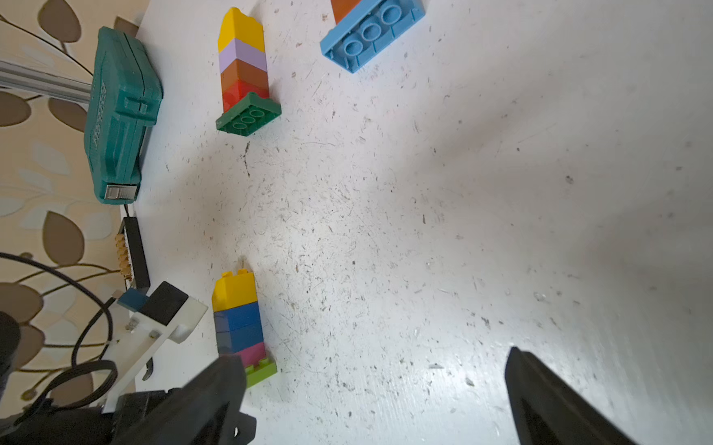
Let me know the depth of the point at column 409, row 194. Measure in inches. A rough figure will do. Estimated at 7 inches.
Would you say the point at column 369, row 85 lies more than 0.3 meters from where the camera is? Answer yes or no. No
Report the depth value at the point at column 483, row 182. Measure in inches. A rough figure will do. 6 inches, roughly.
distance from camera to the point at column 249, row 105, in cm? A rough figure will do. It's about 25 centimeters away.
